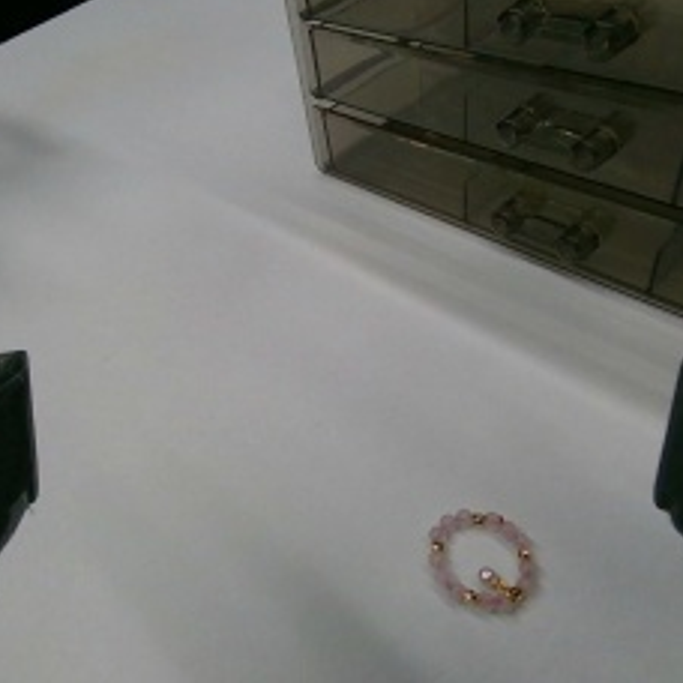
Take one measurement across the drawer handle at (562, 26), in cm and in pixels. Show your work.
True span ≈ 3.5 cm
Endpoints: (498, 18), (635, 36)
Span in pixels = sqrt((635 - 498)^2 + (36 - 18)^2) = 138 px
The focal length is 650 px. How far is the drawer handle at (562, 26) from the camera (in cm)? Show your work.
Distance = focal length * true span / span in pixels = 650 * 3.5 / 138 = 16.5 cm
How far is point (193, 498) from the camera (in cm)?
20.0
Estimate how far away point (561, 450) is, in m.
0.183
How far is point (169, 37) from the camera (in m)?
0.471
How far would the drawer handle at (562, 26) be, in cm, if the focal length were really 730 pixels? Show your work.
Distance = focal length * true span / span in pixels = 730 * 3.5 / 138 = 18.5 cm
